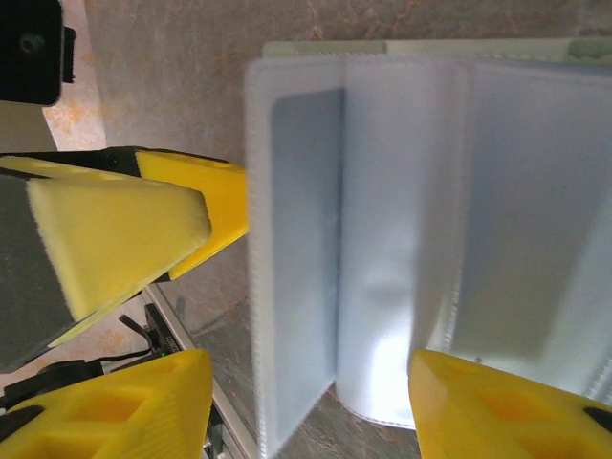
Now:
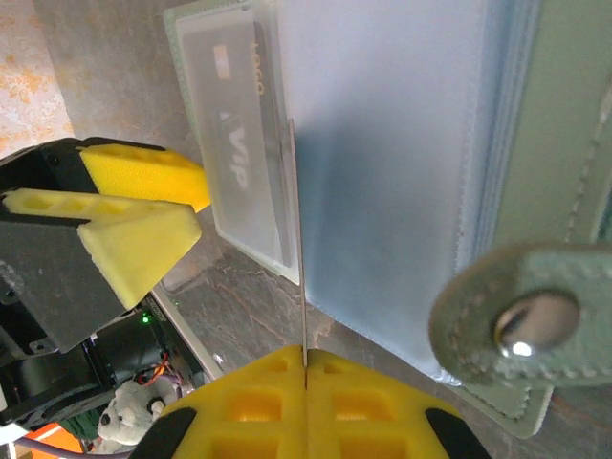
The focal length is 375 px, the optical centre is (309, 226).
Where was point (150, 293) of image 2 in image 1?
[169, 330]
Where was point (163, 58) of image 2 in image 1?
[232, 94]
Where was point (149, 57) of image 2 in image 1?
[216, 93]
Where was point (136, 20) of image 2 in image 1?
[206, 57]
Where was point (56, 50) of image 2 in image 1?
[107, 85]
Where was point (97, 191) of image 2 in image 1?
hidden
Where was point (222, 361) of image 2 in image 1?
[251, 416]
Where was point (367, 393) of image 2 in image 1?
moved
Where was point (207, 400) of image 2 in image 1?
on the gripper
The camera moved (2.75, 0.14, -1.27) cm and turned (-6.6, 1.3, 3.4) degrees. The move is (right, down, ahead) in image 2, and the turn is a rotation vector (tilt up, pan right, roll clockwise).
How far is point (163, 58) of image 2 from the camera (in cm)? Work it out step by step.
Match in image 1: (232, 94)
Lens distortion: small
Corrected for the turn = (232, 94) rotated by (6.6, -1.3, -3.4) degrees = (210, 48)
Shift in x = 210 - 163 = 47 px
Pixels from centre = 210 - 309 = -99 px
Depth = (focal length * move right - pixels from centre * move ahead) / shift = (375 * 2.75 - (-99) * (-1.27)) / 47 = (1031.25 - 125.73) / 47 = 905.52 / 47 = 19.3 cm
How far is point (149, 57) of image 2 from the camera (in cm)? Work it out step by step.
Match in image 1: (216, 93)
Lens distortion: small
Corrected for the turn = (216, 93) rotated by (6.6, -1.3, -3.4) degrees = (193, 48)
Shift in x = 193 - 149 = 44 px
Pixels from centre = 193 - 309 = -116 px
Depth = (focal length * move right - pixels from centre * move ahead) / shift = (375 * 2.75 - (-116) * (-1.27)) / 44 = (1031.25 - 147.32) / 44 = 883.93 / 44 = 20.1 cm
